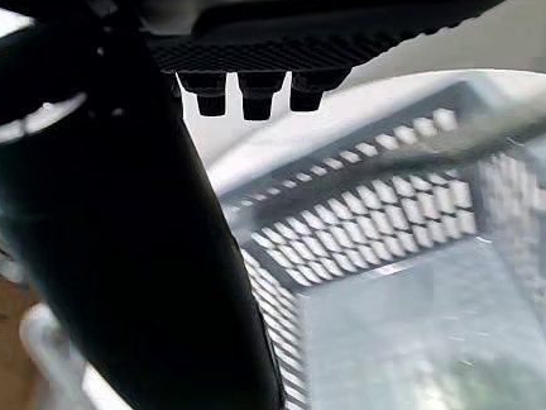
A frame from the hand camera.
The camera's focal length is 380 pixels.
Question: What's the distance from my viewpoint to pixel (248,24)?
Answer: roughly 2.2 inches

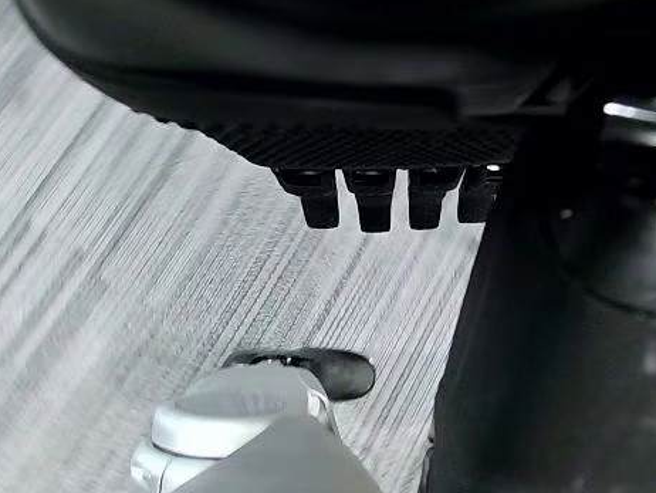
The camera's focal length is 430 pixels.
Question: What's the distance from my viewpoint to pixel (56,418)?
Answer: roughly 23.0 inches

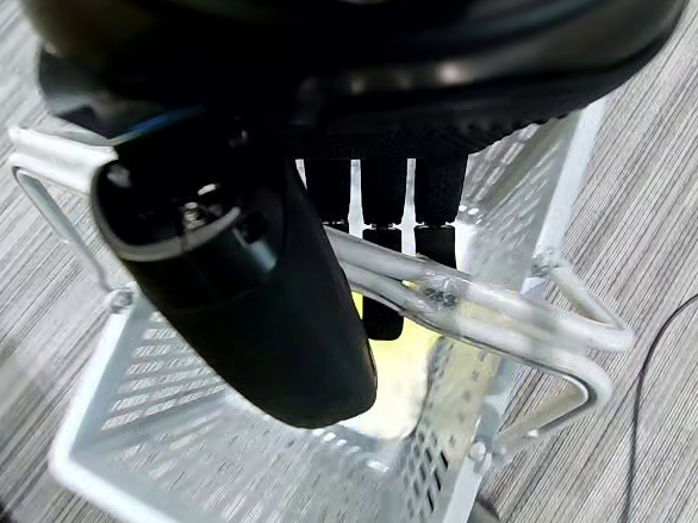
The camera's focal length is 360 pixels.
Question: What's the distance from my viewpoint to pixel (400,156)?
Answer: roughly 3.1 inches

